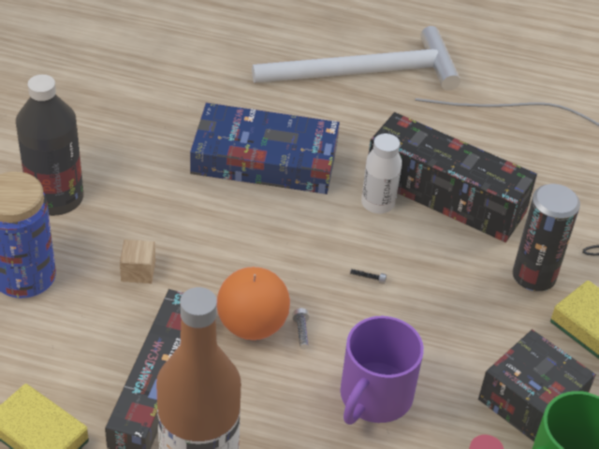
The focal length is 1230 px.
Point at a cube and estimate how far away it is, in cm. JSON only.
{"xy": [138, 261], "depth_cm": 139.6}
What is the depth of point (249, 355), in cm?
135.7
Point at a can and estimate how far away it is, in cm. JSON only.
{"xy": [546, 237], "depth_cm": 137.4}
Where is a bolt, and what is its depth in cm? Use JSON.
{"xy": [301, 321], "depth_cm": 137.7}
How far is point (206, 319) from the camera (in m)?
1.014
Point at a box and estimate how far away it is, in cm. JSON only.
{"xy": [139, 384], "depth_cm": 127.6}
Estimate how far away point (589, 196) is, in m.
1.561
